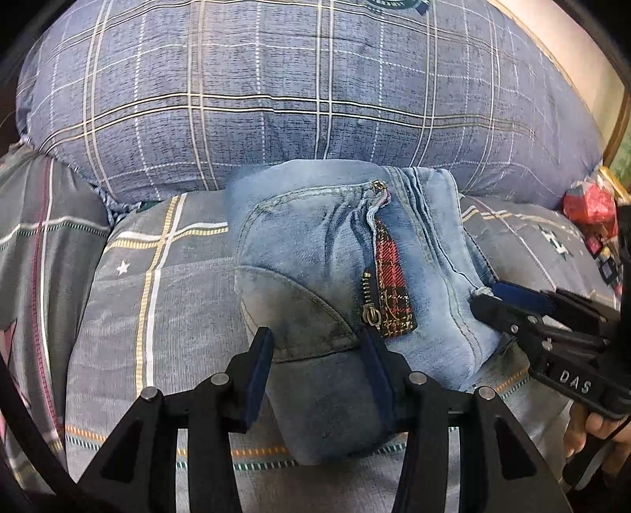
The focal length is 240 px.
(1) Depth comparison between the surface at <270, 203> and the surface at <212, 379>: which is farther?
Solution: the surface at <270, 203>
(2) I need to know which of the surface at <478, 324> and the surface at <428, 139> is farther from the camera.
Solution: the surface at <428, 139>
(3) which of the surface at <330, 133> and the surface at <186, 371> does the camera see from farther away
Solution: the surface at <330, 133>
